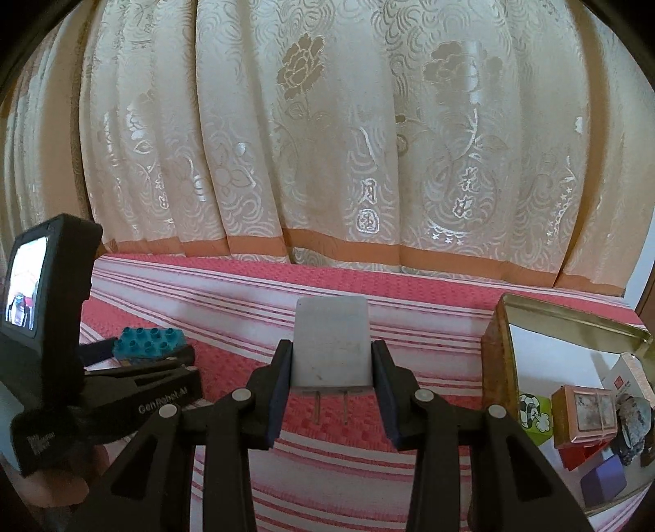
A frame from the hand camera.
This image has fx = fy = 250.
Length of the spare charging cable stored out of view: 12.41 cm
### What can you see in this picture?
A black gripper is around a white plug adapter over a pink and white striped cloth, with a box of small items on the right, a hand-held device on the left and a patterned cream curtain behind.

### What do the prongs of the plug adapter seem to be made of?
Metal

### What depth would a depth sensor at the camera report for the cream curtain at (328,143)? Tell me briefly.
About 25.5 centimetres.

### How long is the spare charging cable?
The spare charging cable is 12.41 cm long.

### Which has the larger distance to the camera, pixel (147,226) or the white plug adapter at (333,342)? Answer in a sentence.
It's pixel (147,226).

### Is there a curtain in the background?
Yes, there is a curtain in the background.

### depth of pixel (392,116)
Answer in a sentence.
Its depth is about 22.0 centimetres.

